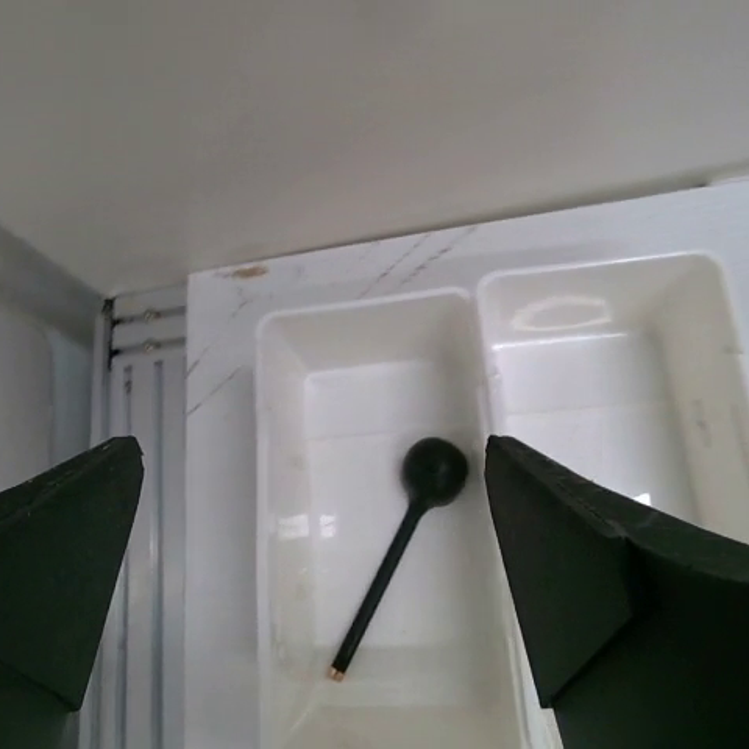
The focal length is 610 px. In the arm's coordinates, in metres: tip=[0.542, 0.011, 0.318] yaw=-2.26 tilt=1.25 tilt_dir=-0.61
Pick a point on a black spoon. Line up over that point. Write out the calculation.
Black spoon: pixel (433, 472)
Where the gripper would land: (413, 550)
Offset right in the image ~ 0.017 m
Offset up in the image ~ 0.049 m
Image right, in the arm's axes = (cos(yaw), sin(yaw)) = (cos(-2.26), sin(-2.26)) = (-0.636, -0.772)
Image up, in the arm's axes = (-sin(yaw), cos(yaw)) = (0.772, -0.636)
Move = offset right * image right + offset up * image up = 0.017 * (-0.636, -0.772) + 0.049 * (0.772, -0.636) = (0.027, -0.044) m
Target = tip + move = (0.542, 0.011) + (0.027, -0.044) = (0.569, -0.033) m
Distance to move = sqrt(0.027**2 + (-0.044)**2) = 0.052 m
Lined up already (within 0.02 m)? 0.052 >= 0.02, so no
